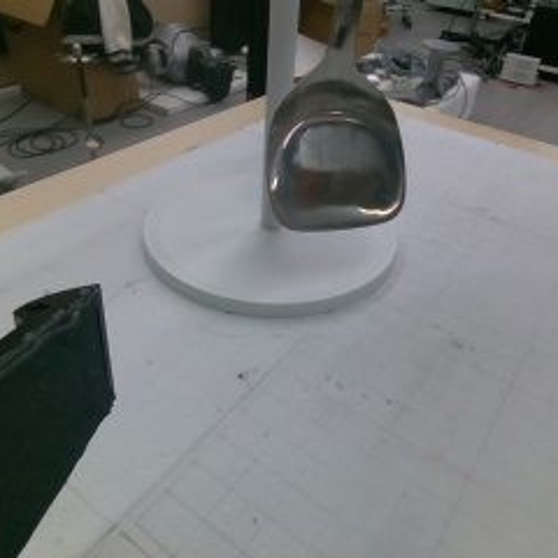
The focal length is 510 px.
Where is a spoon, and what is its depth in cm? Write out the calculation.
Position in the image: (335, 168)
Edge pixels: (275, 115), (394, 115)
Apparent span = 394 - 275 = 119 px
True span ≈ 6.7 cm
Depth = focal length · true span / apparent span = 510 · 6.7 / 119 = 28.7 cm
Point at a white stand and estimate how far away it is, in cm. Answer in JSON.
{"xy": [249, 268], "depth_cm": 37.4}
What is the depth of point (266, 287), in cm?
35.8
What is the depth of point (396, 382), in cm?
31.2
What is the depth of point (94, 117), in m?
2.088
